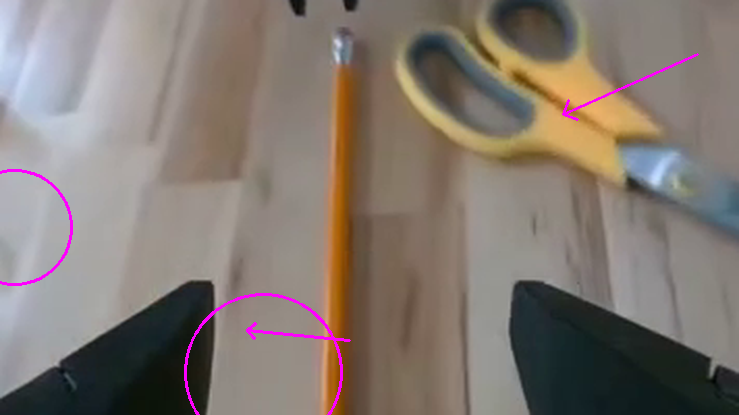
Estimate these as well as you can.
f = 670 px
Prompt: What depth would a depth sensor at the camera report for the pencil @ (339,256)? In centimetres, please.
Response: 24.0

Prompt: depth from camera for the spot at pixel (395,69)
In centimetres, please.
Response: 27.8

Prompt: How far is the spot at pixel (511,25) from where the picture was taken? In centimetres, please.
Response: 27.4

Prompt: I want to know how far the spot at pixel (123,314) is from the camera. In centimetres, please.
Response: 25.1

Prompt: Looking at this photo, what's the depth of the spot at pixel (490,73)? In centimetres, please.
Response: 25.9

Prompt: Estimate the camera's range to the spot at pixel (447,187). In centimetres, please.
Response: 24.6

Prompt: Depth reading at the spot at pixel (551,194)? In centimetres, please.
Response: 23.6

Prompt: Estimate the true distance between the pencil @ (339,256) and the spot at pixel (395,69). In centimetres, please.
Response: 8.6

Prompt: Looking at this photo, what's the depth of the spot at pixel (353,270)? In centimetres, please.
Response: 23.9

